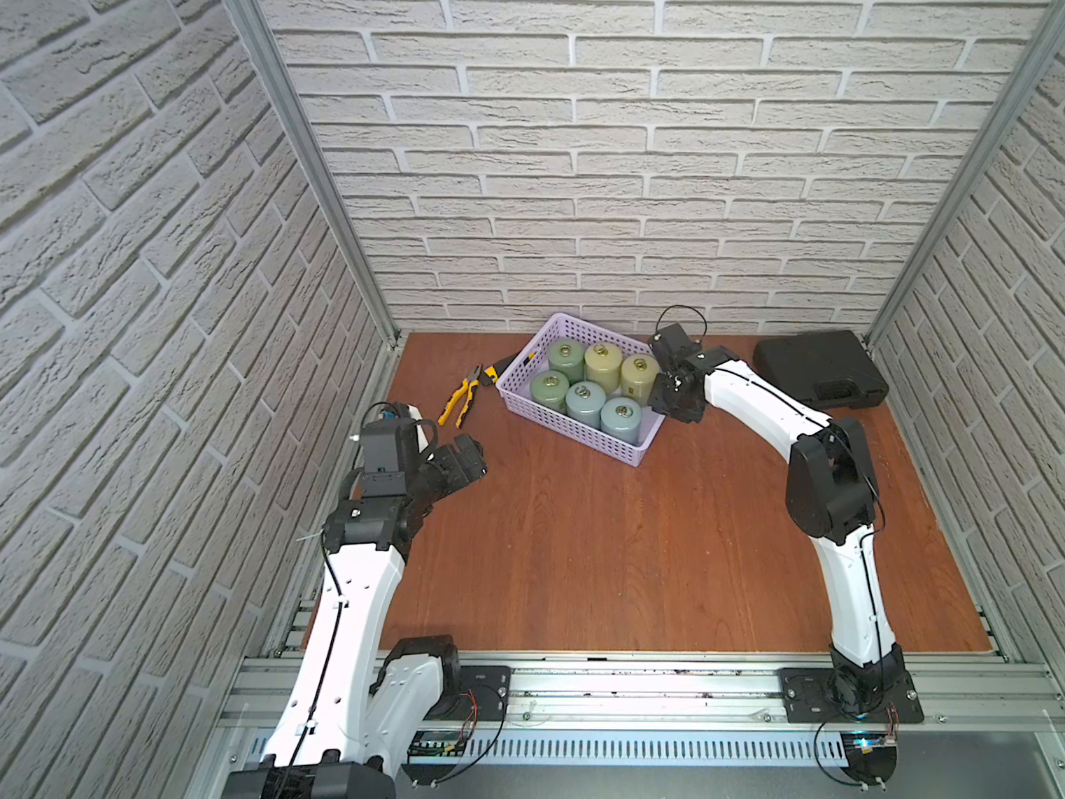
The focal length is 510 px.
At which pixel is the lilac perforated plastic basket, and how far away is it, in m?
(515, 383), 1.080 m
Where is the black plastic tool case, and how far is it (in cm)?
(831, 370), 108.9 cm
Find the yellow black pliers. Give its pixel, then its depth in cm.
(479, 376), 112.8 cm
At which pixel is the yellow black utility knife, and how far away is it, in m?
(494, 371), 1.129 m
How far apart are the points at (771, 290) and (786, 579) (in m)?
0.634
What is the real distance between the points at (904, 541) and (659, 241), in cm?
74.1
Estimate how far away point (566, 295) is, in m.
1.174
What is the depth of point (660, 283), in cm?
115.2
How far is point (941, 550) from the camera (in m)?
0.909
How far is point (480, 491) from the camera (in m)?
0.972
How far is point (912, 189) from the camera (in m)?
0.976
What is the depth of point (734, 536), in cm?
91.9
